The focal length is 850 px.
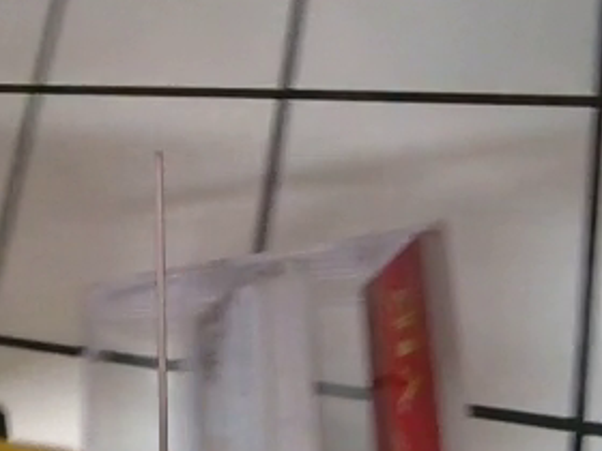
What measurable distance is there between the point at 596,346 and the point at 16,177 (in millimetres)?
206

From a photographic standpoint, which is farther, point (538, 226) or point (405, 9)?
point (405, 9)

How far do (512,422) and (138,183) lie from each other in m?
0.146

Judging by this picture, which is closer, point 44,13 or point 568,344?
point 568,344

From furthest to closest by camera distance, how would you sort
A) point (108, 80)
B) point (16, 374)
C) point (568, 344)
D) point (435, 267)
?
point (108, 80) > point (16, 374) > point (568, 344) > point (435, 267)

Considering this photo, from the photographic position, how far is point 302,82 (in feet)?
0.995

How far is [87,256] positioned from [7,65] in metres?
0.093

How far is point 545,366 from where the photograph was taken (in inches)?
10.24

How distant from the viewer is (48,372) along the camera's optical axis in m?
0.286

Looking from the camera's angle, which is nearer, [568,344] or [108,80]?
[568,344]

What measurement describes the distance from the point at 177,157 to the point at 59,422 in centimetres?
10.2

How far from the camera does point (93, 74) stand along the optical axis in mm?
321

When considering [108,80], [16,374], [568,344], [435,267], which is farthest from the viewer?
[108,80]

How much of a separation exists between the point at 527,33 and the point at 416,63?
0.036 metres

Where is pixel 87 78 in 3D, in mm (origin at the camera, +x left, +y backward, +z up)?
(83, -321, 57)

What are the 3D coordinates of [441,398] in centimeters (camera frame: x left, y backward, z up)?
(-3.1, -19.7, -3.9)

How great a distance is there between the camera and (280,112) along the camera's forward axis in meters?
0.301

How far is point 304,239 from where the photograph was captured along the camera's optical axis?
285 millimetres

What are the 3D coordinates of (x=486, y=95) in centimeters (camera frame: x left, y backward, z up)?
(-5.8, -29.0, 4.2)

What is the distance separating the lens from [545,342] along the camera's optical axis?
26.2 cm

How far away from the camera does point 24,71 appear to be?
1.075 ft

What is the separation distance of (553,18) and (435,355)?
14.3 centimetres

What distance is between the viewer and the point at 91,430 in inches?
10.89
